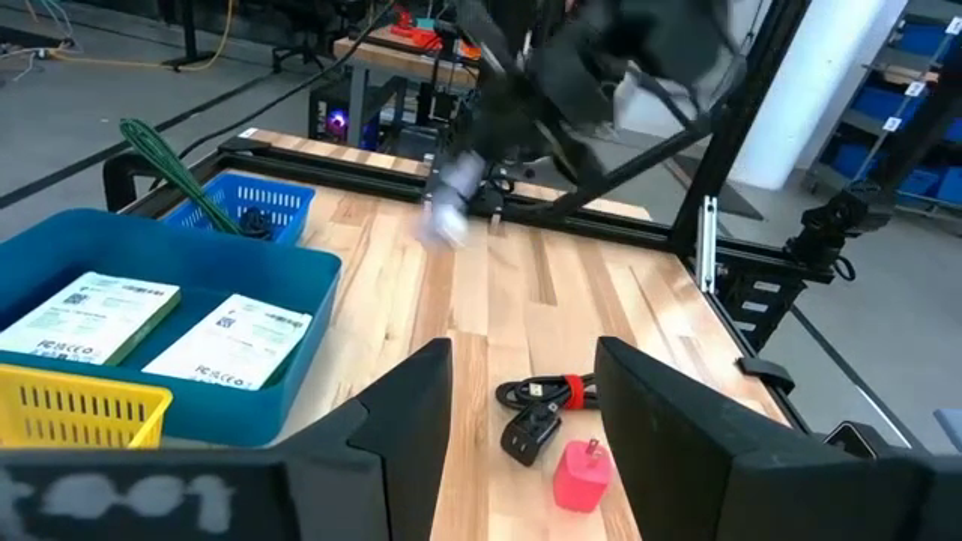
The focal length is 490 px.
1. Report the horizontal and vertical correction that brings the gripper in line with the small pink plug cube @ (582,474).
A: 2 inches to the right and 8 inches up B: 2 inches to the left and 8 inches up C: 2 inches to the left and 8 inches down D: 2 inches to the right and 8 inches down
D
2. What's the along-axis gap between the gripper tips and the small pink plug cube @ (582,474)?
A: 25 inches B: 17 inches C: 7 inches D: 11 inches
C
